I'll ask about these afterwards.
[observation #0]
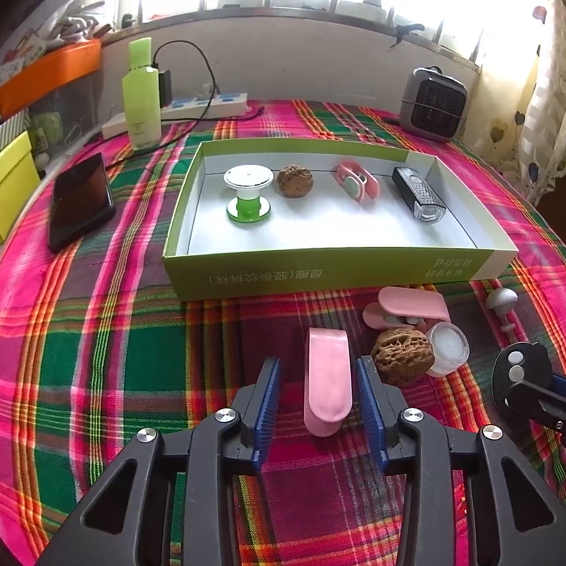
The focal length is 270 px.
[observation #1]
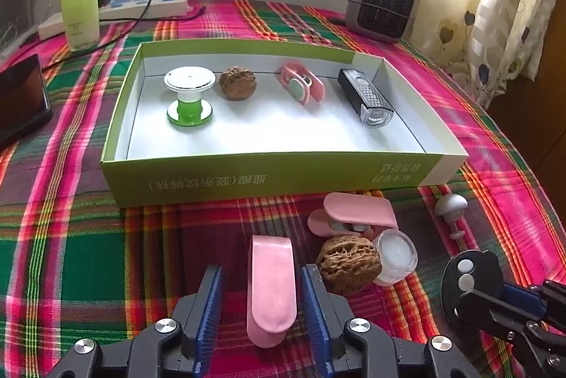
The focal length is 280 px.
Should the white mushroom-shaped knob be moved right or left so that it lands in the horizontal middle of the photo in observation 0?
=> left
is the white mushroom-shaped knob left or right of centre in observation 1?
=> right
